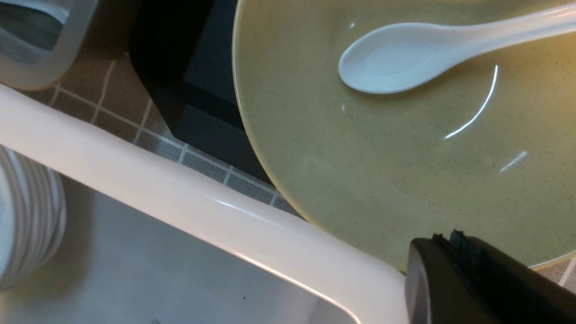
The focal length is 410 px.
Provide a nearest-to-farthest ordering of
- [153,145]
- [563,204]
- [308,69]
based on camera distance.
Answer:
[563,204] < [308,69] < [153,145]

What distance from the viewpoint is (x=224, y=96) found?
0.293 meters

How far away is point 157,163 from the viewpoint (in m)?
0.153

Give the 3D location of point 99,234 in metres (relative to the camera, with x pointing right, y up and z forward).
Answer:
(-0.149, -0.053, 0.320)

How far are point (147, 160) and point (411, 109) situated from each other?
17.6 centimetres

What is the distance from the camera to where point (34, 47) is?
31.8cm

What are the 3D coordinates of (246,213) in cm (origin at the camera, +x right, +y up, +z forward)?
(-1.5, -1.6, 14.4)

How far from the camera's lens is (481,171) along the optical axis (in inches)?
9.51

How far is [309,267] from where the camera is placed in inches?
5.47

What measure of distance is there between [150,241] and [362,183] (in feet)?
0.563

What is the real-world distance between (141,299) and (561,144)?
29.8cm

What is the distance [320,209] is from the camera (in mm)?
216

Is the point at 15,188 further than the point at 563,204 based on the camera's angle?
Yes

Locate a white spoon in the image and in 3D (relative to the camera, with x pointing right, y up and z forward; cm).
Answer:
[404, 63], at (7.0, 6.3, 24.9)

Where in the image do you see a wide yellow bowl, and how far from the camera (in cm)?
[382, 171], 25.1 cm

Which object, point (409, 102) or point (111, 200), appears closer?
point (409, 102)

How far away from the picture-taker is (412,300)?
0.110 m

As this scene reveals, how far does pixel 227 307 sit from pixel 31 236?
0.458 ft

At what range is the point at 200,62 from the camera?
0.972 ft
